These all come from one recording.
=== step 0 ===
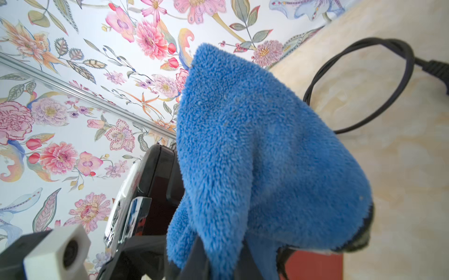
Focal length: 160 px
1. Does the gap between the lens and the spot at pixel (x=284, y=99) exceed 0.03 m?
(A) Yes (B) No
A
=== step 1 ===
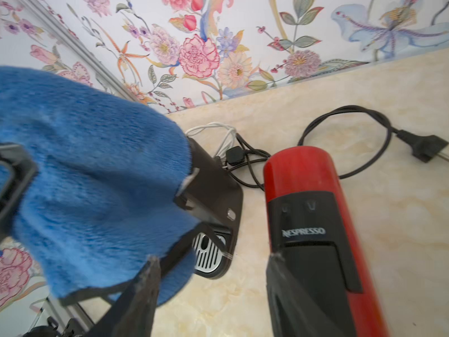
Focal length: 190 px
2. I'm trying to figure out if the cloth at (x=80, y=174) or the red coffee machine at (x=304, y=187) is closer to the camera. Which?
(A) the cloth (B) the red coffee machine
A
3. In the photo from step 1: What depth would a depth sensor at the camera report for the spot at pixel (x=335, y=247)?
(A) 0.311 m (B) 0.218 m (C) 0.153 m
C
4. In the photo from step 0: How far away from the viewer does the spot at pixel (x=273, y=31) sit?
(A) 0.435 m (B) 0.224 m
A
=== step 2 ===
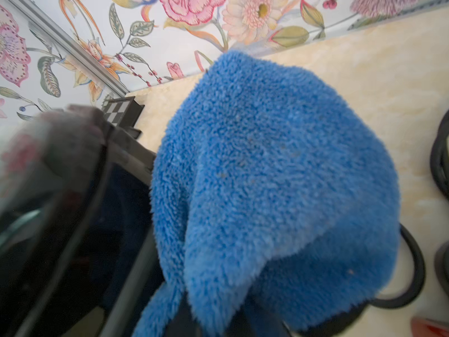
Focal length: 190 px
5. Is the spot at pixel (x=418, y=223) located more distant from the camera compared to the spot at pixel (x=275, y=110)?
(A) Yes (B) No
A
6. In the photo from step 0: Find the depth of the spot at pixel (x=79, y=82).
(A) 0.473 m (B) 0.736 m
B
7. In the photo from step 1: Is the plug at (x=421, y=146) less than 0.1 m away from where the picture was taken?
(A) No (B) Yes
A
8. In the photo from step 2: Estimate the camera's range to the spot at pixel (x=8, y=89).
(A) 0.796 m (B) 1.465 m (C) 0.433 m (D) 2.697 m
C
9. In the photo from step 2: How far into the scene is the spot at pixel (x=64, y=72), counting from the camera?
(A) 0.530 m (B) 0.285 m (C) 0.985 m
A
